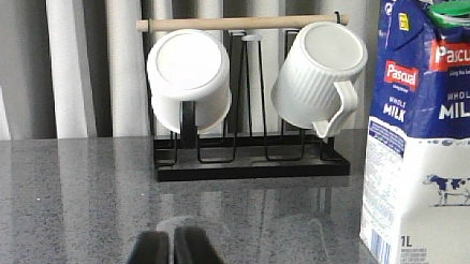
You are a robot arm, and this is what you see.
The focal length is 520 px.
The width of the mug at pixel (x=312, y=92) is 3.2in.
